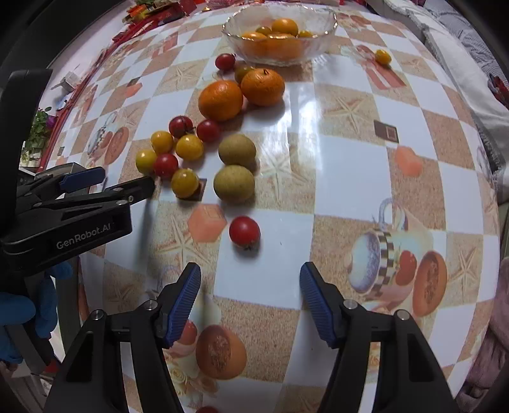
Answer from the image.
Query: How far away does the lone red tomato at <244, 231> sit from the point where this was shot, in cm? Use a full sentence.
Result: The depth of the lone red tomato at <244, 231> is 12.0 cm.
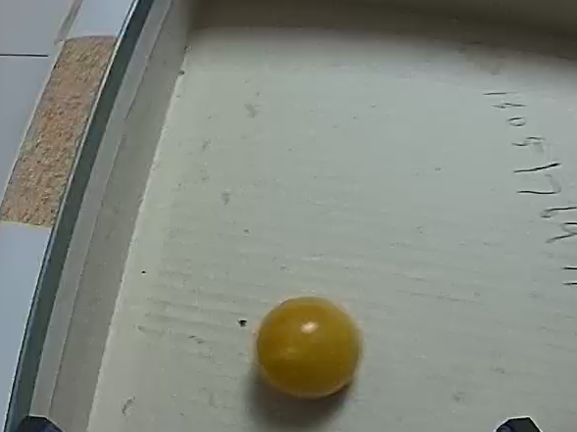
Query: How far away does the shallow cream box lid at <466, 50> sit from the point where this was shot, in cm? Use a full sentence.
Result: The depth of the shallow cream box lid at <466, 50> is 16.2 cm.
